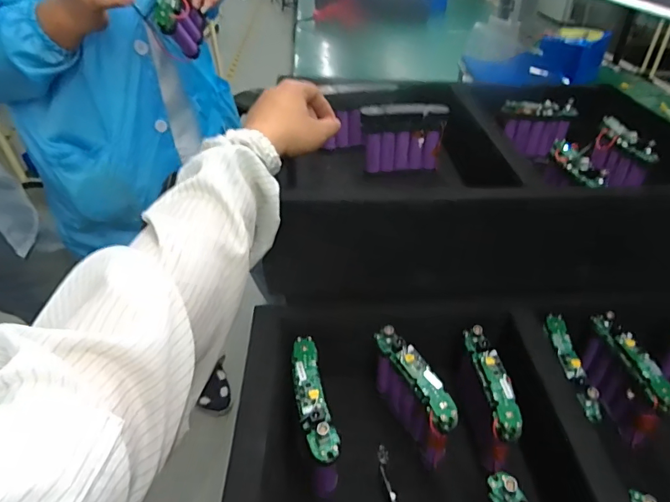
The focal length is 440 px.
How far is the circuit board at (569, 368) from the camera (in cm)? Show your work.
Opposite edges: (548, 314), (600, 421)
True span ≈ 11.8 cm
Span in pixels = √((600 - 548)² + (421 - 314)²) = 119 px
Distance = focal length × true span / span in pixels = 440 × 11.8 / 119 = 43.6 cm
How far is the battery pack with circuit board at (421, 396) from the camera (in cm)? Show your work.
Opposite edges: (374, 334), (446, 445)
True span ≈ 13.1 cm
Span in pixels = √((446 - 374)² + (445 - 334)²) = 132 px
Distance = focal length × true span / span in pixels = 440 × 13.1 / 132 = 43.7 cm
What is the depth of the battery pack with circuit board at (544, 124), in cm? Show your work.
Opposite edges: (501, 114), (578, 114)
True span ≈ 12.2 cm
Span in pixels = 578 - 501 = 77 px
Distance = focal length × true span / span in pixels = 440 × 12.2 / 77 = 69.7 cm
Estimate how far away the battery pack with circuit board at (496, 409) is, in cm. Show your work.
Opposite edges: (464, 330), (506, 460)
True span ≈ 13.6 cm
Span in pixels = √((506 - 464)² + (460 - 330)²) = 137 px
Distance = focal length × true span / span in pixels = 440 × 13.6 / 137 = 43.7 cm
